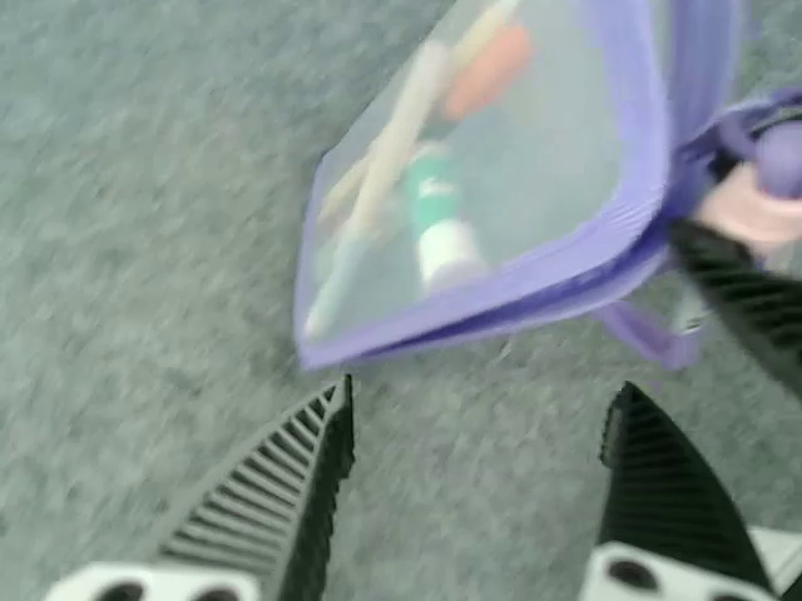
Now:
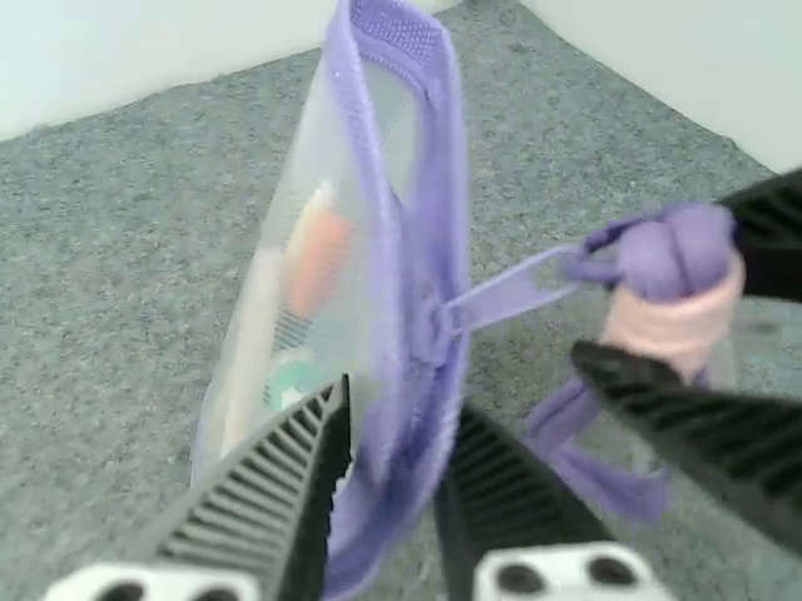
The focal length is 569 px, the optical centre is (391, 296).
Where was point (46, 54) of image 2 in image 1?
out of view
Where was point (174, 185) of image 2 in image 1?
out of view
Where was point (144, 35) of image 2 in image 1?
out of view
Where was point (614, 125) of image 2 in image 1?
out of view
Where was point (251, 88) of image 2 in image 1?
out of view
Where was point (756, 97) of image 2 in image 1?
out of view
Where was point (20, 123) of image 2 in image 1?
out of view
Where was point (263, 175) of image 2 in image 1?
out of view
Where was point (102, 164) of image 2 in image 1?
out of view
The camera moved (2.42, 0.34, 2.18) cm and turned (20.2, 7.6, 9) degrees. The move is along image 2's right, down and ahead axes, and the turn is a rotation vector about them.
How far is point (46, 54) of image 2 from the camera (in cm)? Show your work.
In image 1: out of view, so can't triangulate
Depth by eye: about 36.5 cm
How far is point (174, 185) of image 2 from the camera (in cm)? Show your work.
In image 1: out of view, so can't triangulate
Depth by eye: about 36.3 cm
